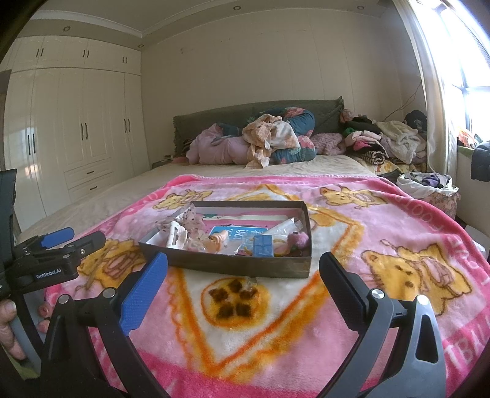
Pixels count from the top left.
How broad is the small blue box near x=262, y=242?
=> ~29 mm
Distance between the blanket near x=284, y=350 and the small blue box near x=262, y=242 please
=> ~163 mm
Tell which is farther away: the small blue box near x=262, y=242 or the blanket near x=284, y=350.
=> the small blue box
